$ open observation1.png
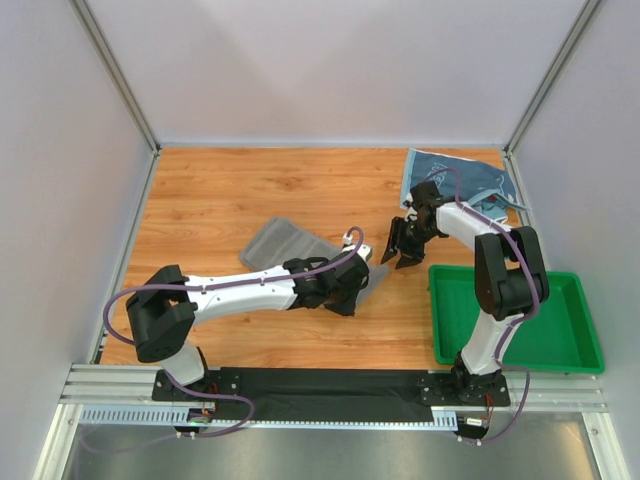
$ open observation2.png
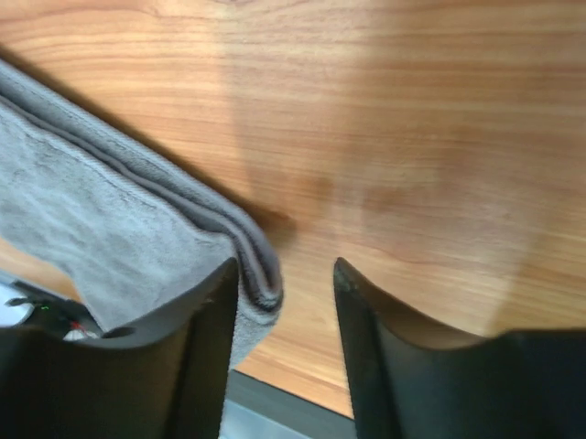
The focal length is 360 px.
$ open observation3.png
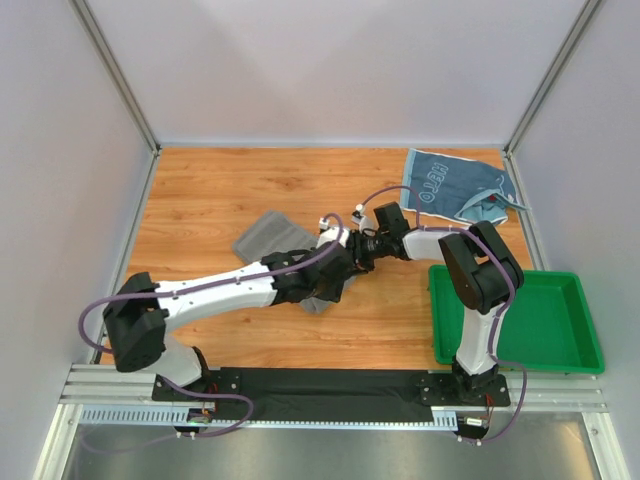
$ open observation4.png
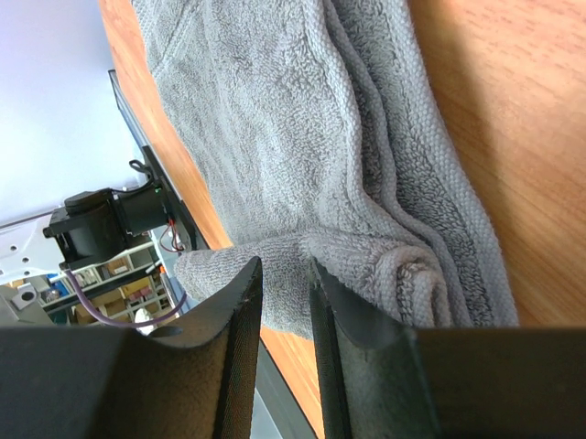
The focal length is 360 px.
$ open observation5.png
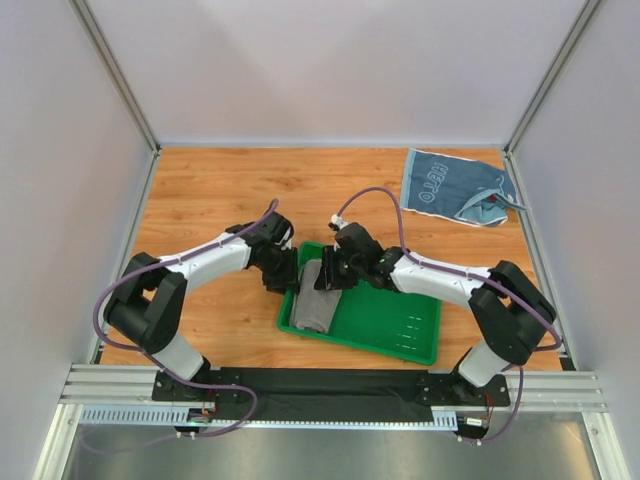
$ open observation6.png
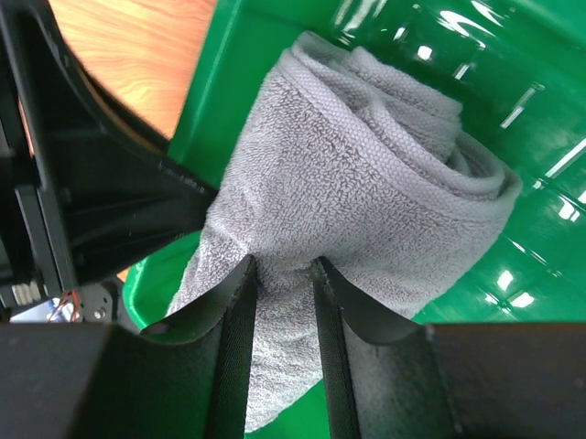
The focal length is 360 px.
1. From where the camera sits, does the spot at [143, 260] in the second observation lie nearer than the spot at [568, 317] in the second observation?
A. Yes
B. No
B. No
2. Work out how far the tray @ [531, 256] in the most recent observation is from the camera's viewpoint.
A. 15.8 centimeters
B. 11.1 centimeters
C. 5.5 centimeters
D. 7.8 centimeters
A. 15.8 centimeters
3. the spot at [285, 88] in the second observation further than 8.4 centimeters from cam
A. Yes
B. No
A. Yes
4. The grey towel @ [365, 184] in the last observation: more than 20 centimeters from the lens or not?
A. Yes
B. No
B. No
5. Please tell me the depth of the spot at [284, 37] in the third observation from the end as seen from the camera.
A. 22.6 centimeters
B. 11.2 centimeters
B. 11.2 centimeters
